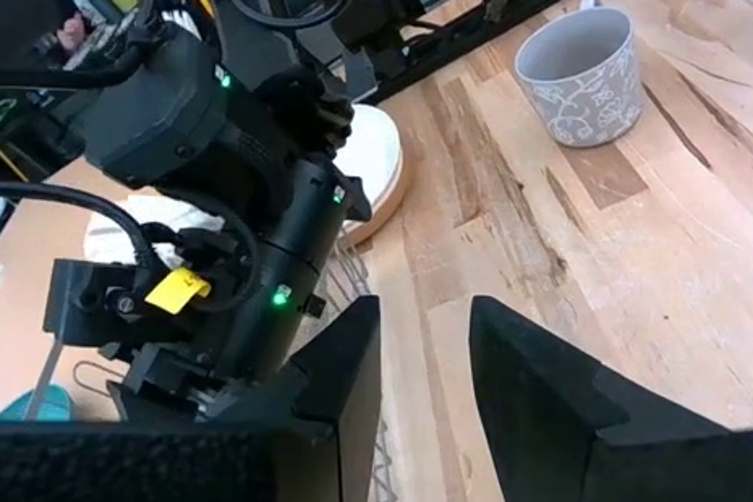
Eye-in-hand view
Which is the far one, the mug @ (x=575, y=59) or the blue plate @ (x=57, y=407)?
The blue plate is the farther one.

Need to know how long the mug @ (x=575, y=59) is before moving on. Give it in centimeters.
13.2 centimeters end to end.

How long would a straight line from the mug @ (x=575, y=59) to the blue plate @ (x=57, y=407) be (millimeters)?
Just about 758 millimeters.

